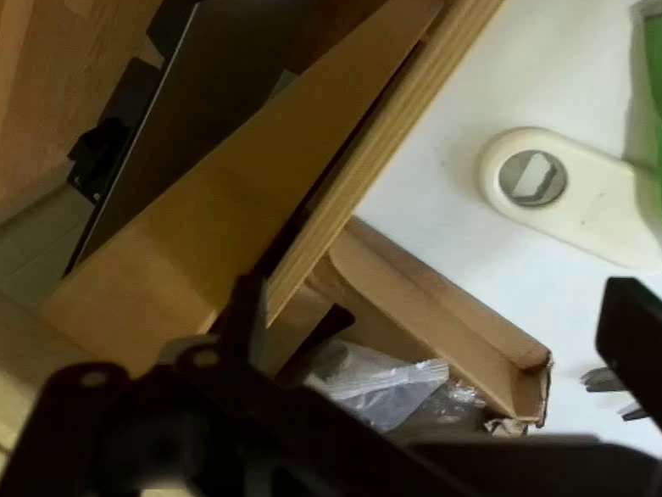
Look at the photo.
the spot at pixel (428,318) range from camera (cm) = 32.2
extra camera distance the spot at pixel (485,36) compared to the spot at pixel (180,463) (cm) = 16.0
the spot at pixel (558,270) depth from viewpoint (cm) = 32.1
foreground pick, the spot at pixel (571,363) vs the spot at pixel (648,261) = spot at pixel (648,261)
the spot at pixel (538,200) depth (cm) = 30.7
